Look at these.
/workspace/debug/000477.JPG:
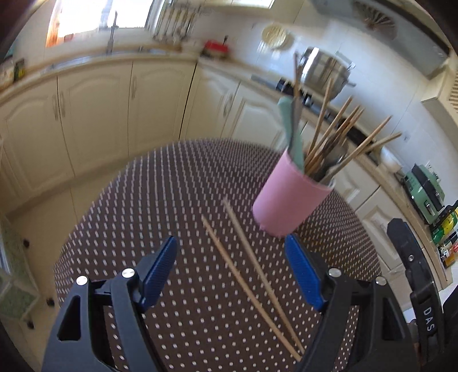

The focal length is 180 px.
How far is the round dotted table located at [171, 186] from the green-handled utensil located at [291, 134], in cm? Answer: 18.6 cm
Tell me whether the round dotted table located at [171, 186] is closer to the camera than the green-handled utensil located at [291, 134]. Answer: Nope
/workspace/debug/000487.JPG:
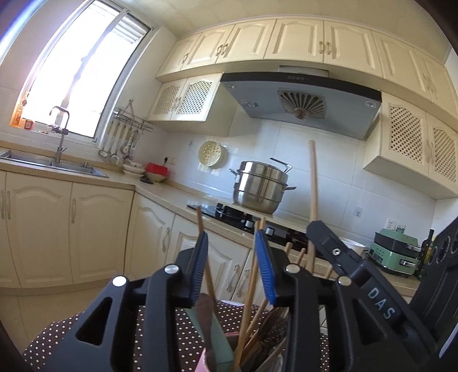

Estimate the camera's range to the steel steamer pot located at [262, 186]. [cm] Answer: 88.2 cm
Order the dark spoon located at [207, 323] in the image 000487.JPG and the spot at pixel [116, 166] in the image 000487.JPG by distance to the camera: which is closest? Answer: The dark spoon located at [207, 323] in the image 000487.JPG
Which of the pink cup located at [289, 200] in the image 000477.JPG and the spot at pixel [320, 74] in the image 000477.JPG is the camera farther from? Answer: The spot at pixel [320, 74] in the image 000477.JPG
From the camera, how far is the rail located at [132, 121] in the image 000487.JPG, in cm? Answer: 134.2 cm
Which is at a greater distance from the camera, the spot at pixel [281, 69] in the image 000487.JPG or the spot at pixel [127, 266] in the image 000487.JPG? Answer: The spot at pixel [127, 266] in the image 000487.JPG
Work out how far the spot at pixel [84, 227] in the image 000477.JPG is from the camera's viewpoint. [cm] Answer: 16.3 cm
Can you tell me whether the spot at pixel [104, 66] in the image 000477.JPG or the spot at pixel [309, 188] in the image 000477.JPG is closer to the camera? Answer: The spot at pixel [309, 188] in the image 000477.JPG
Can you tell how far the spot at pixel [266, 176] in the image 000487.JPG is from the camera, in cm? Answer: 87.7 cm
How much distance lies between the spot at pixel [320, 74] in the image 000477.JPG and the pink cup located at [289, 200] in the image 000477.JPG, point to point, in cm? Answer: 85.6 cm
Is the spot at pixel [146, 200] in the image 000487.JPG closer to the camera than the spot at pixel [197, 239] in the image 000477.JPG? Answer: Nope
